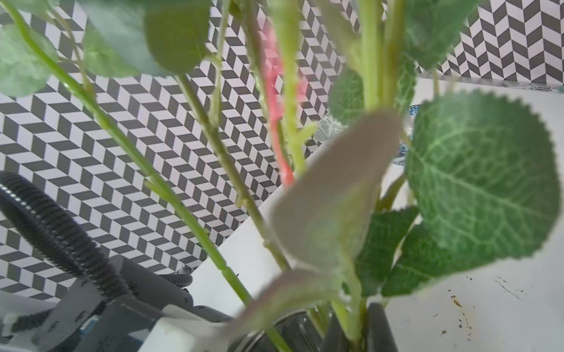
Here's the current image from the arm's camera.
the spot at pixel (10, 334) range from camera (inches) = 8.5
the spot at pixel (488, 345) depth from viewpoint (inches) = 9.5
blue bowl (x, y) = not in the image
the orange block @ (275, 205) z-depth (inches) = can't see any orange block
